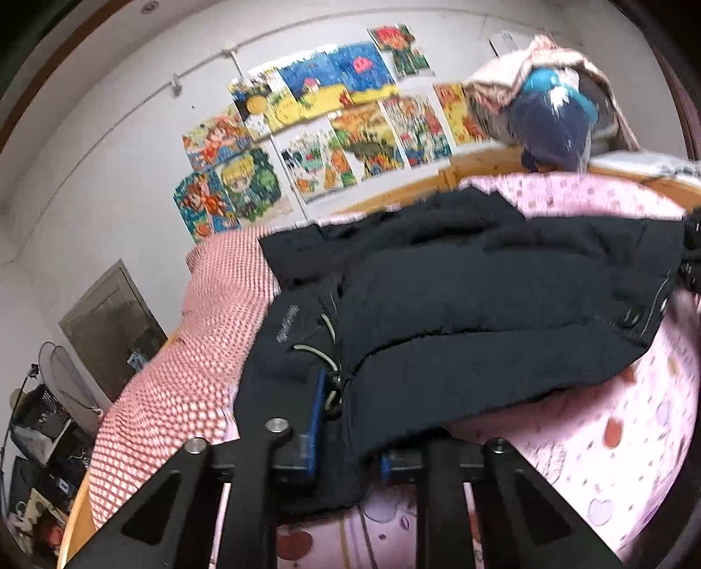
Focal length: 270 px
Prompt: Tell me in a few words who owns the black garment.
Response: Can't tell from the photo

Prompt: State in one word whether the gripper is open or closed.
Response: Open

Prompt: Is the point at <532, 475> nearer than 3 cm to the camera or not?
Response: no

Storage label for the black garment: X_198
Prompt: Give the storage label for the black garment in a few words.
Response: X_198

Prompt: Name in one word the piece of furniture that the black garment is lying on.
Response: Bed

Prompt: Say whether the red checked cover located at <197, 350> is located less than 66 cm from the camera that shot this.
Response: yes

